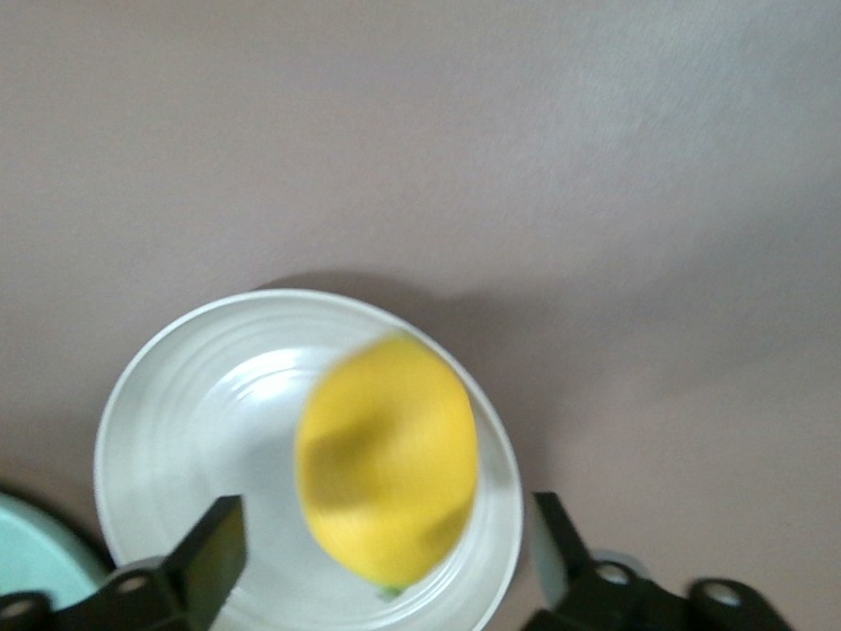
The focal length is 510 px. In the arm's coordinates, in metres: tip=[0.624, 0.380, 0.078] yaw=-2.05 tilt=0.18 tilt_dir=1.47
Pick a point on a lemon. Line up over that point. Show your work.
Lemon: pixel (386, 446)
Spot straight below the gripper: (398, 483)
Error right in the picture ≈ -0.004 m
Error up in the picture ≈ 0.012 m
Picture right, in the arm's axes = (cos(yaw), sin(yaw)) = (cos(-2.05), sin(-2.05)) = (-0.461, -0.887)
Picture up, in the arm's axes = (-sin(yaw), cos(yaw)) = (0.887, -0.461)
Move = error right · picture right + error up · picture up = -0.004 · (-0.461, -0.887) + 0.012 · (0.887, -0.461) = (0.012, -0.002) m
New position = tip + move = (0.624, 0.380) + (0.012, -0.002) = (0.636, 0.378) m
Distance to move = √(0.012² + (-0.002)²) = 0.012 m
Lined up to begin with (within 0.02 m)? 0.012 < 0.02, so yes
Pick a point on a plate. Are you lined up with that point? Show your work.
Plate: pixel (203, 410)
Spot straight below the gripper: (398, 483)
Error right in the picture ≈ -0.111 m
Error up in the picture ≈ -0.001 m
Picture right, in the arm's axes = (cos(yaw), sin(yaw)) = (cos(-2.05), sin(-2.05)) = (-0.461, -0.887)
Picture up, in the arm's axes = (-sin(yaw), cos(yaw)) = (0.887, -0.461)
Move = error right · picture right + error up · picture up = -0.111 · (-0.461, -0.887) + (-0.001) · (0.887, -0.461) = (0.050, 0.099) m
New position = tip + move = (0.624, 0.380) + (0.050, 0.099) = (0.674, 0.479) m
Distance to move = √(0.050² + 0.099²) = 0.111 m
Lined up (within 0.02 m)? 0.111 ≥ 0.02, so no
